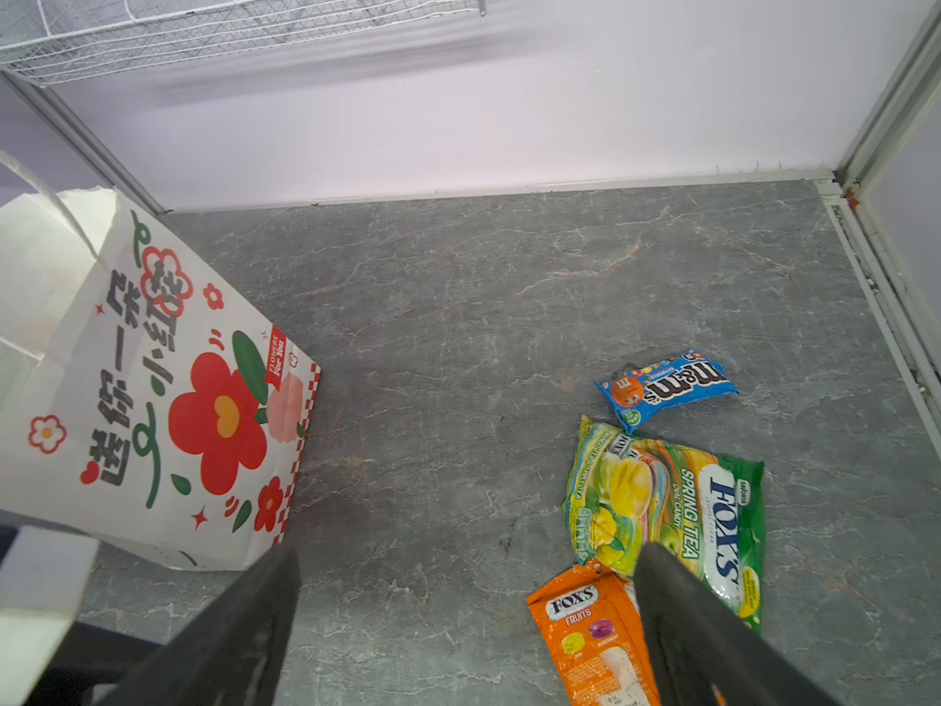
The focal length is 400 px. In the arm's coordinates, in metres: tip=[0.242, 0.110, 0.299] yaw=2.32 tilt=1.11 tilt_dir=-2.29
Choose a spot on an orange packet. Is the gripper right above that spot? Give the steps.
Orange packet: at (583, 609)
Going straight down, the gripper lands at: (533, 622)
Error right in the image ≈ 0.040 m
Error up in the image ≈ 0.008 m
Image right, in the arm's axes = (cos(yaw), sin(yaw)) = (cos(2.32), sin(2.32)) = (-0.681, 0.732)
Image up, in the arm's axes = (-sin(yaw), cos(yaw)) = (-0.732, -0.681)
Move = error right · image right + error up · image up = 0.040 · (-0.681, 0.732) + 0.008 · (-0.732, -0.681) = (-0.033, 0.024) m
New position = tip + move = (0.242, 0.110) + (-0.033, 0.024) = (0.209, 0.134) m
Distance to move = √((-0.033)² + 0.024²) = 0.041 m
Lined up (within 0.02 m)? 0.041 ≥ 0.02, so no
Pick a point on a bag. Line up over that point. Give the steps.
Bag: at (104, 395)
Going straight down, the gripper lands at: (533, 622)
Error right in the image ≈ -0.227 m
Error up in the image ≈ 0.101 m
Image right, in the arm's axes = (cos(yaw), sin(yaw)) = (cos(2.32), sin(2.32)) = (-0.681, 0.732)
Image up, in the arm's axes = (-sin(yaw), cos(yaw)) = (-0.732, -0.681)
Move = error right · image right + error up · image up = -0.227 · (-0.681, 0.732) + 0.101 · (-0.732, -0.681) = (0.081, -0.235) m
New position = tip + move = (0.242, 0.110) + (0.081, -0.235) = (0.323, -0.125) m
Distance to move = √(0.081² + (-0.235)²) = 0.249 m
Lined up already (within 0.02 m)? 0.249 ≥ 0.02, so no
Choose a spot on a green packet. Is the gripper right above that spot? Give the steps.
Green packet: at (645, 489)
Going straight down, the gripper lands at: (533, 622)
Error right in the image ≈ 0.103 m
Error up in the image ≈ 0.083 m
Image right, in the arm's axes = (cos(yaw), sin(yaw)) = (cos(2.32), sin(2.32)) = (-0.681, 0.732)
Image up, in the arm's axes = (-sin(yaw), cos(yaw)) = (-0.732, -0.681)
Move = error right · image right + error up · image up = 0.103 · (-0.681, 0.732) + 0.083 · (-0.732, -0.681) = (-0.131, 0.019) m
New position = tip + move = (0.242, 0.110) + (-0.131, 0.019) = (0.111, 0.129) m
Distance to move = √((-0.131)² + 0.019²) = 0.132 m
Lined up (within 0.02 m)? 0.132 ≥ 0.02, so no
